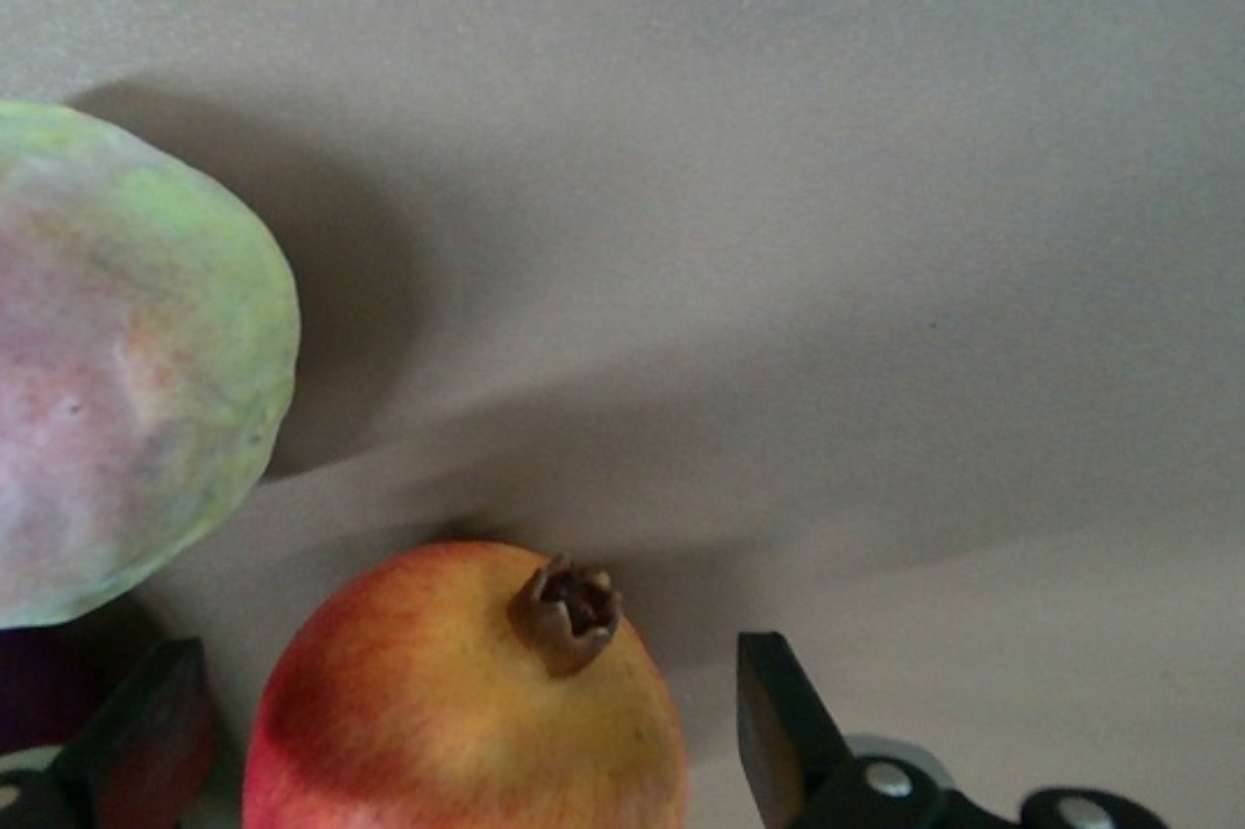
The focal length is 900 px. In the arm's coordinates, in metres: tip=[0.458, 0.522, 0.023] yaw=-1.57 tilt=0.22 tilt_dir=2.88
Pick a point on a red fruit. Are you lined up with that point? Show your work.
Red fruit: at (463, 723)
Spot straight below the gripper: (473, 653)
Offset right in the picture ≈ 0.002 m
Offset up in the picture ≈ 0.012 m (as if seen from straight overhead; perspective puts the point's pixel below the landing spot)
Picture right, in the arm's axes = (cos(yaw), sin(yaw)) = (cos(-1.57), sin(-1.57)) = (0.001, -1.000)
Picture up, in the arm's axes = (-sin(yaw), cos(yaw)) = (1.000, 0.001)
Move = offset right × picture right + offset up × picture up = 0.002 × (0.001, -1.000) + 0.012 × (1.000, 0.001) = (0.012, -0.002) m
New position = tip + move = (0.458, 0.522) + (0.012, -0.002) = (0.470, 0.520) m
Length of the move = √(0.012² + (-0.002)²) = 0.012 m
Lined up (within 0.02 m)? 0.012 < 0.02, so yes
